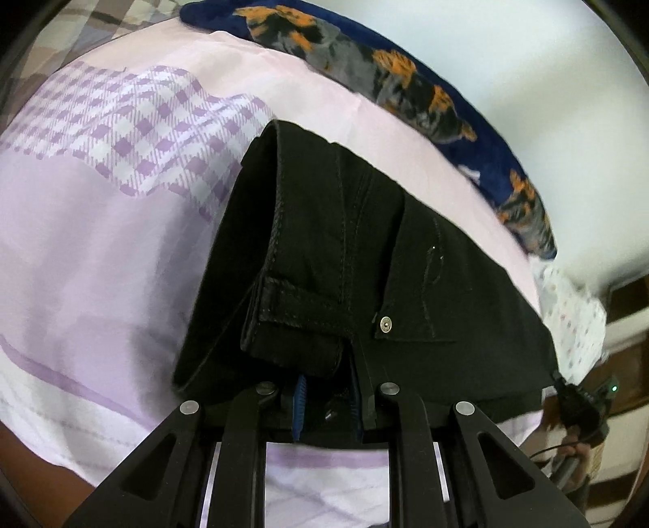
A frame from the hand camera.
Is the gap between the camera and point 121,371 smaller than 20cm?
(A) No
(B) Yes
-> (B) Yes
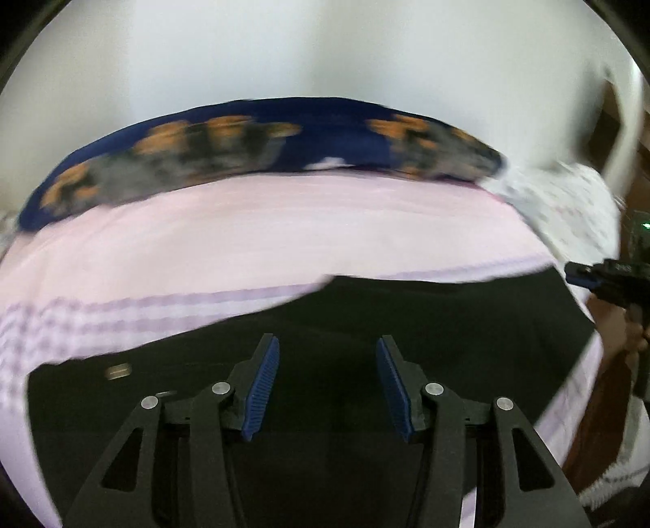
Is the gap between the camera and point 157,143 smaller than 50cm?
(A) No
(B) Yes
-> (B) Yes
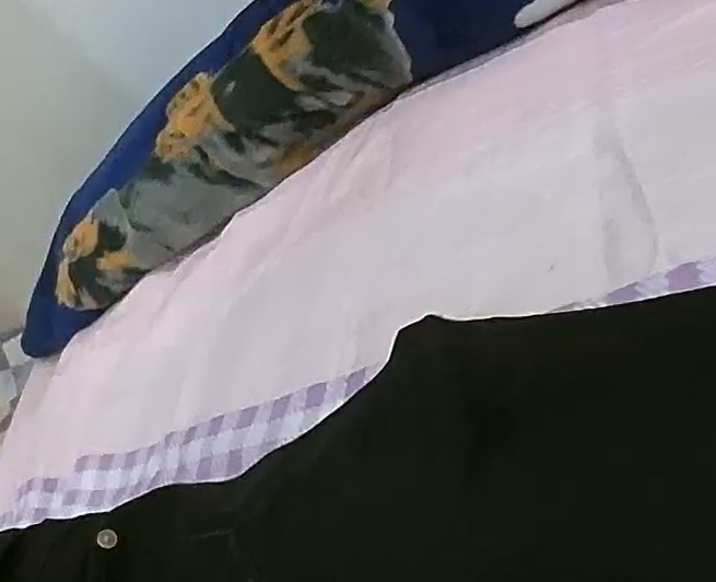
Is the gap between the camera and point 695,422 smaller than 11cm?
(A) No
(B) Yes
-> (A) No
